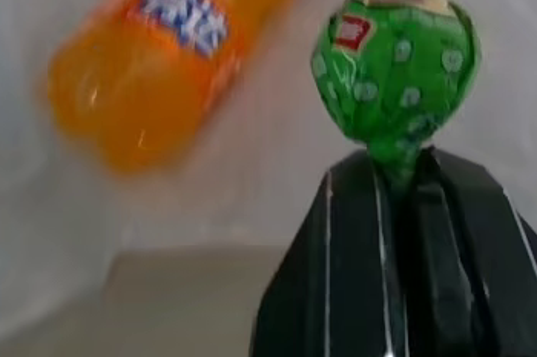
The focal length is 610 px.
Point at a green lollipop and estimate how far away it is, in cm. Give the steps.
Pixel: (396, 66)
Opposite edges: (325, 27), (454, 114)
Span in the image = sqrt((454 - 325)^2 + (114 - 27)^2) = 156 px
True span: about 2.3 cm
Distance = focal length * true span / span in the image = 610 * 2.3 / 156 = 9.0 cm
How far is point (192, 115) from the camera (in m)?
0.22
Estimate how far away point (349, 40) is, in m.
0.09
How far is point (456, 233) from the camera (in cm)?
7.2
